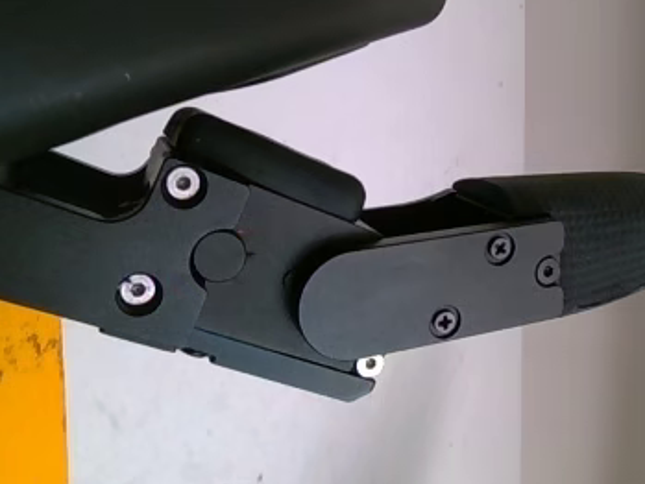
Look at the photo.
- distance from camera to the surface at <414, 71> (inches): 14
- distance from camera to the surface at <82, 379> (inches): 8
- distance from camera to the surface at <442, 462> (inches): 17
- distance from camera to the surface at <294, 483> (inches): 12
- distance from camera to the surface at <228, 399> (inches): 10
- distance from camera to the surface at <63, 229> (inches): 3
